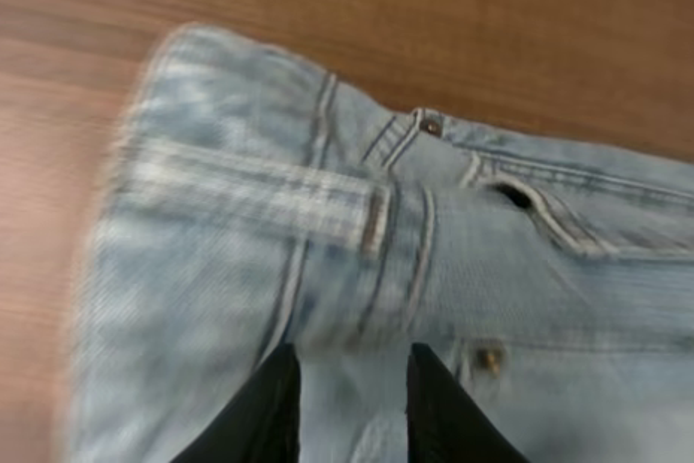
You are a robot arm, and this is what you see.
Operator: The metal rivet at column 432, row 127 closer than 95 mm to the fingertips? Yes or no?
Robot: no
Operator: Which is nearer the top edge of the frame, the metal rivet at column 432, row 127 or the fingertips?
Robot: the metal rivet at column 432, row 127
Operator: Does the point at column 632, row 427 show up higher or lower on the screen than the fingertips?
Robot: lower
